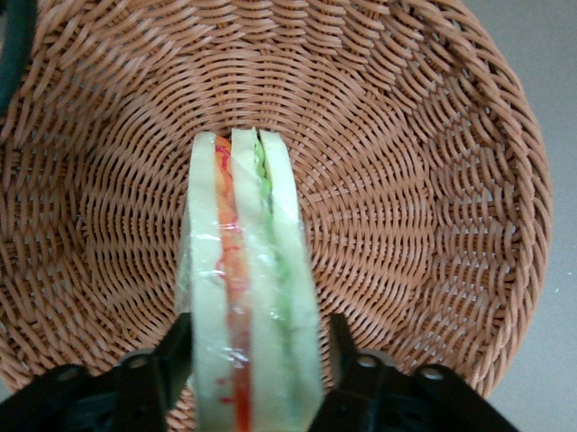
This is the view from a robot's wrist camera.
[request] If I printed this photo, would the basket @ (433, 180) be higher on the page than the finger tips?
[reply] yes
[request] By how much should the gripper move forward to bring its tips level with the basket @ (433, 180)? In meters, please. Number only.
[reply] 0.056
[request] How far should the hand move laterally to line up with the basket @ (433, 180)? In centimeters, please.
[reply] 9.7 to the right
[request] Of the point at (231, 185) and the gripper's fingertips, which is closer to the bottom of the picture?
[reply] the gripper's fingertips
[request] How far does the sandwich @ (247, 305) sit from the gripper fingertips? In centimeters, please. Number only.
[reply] 3.9
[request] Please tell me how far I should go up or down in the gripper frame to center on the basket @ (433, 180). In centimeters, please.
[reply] 6.8 up
